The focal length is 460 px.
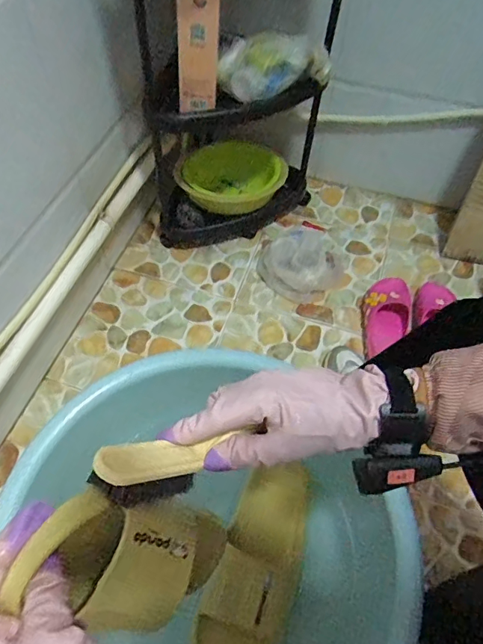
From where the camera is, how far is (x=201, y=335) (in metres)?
1.00

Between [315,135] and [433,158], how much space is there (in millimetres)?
266

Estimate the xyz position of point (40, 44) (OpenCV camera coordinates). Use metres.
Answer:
(-0.286, -0.396, 0.661)

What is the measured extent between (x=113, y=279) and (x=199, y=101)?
16.62 inches

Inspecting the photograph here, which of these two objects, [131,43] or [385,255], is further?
[385,255]

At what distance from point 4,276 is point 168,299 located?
12.87 inches

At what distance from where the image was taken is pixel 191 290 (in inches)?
41.03

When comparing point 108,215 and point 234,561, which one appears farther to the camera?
point 108,215

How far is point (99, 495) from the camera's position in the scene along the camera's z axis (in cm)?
32.3

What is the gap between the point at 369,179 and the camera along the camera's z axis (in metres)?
1.14

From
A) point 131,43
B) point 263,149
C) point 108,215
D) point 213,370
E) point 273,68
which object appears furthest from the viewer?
point 263,149

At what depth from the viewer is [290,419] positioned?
364 millimetres

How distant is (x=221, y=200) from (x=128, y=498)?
2.572ft

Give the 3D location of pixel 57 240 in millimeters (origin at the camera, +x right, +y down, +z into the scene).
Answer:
(-349, -154, 882)

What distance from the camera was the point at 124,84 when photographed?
2.510ft

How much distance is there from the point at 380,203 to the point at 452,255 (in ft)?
0.71

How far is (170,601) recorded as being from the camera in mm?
350

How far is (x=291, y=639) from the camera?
50.0 cm

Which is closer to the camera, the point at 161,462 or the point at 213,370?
the point at 161,462

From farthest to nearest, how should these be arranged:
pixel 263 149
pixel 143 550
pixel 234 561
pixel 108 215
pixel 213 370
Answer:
1. pixel 263 149
2. pixel 108 215
3. pixel 213 370
4. pixel 234 561
5. pixel 143 550

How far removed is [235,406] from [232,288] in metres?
0.70

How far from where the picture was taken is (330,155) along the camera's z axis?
109.9cm

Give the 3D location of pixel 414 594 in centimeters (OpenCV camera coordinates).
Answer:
(17.2, 27.1, 46.0)
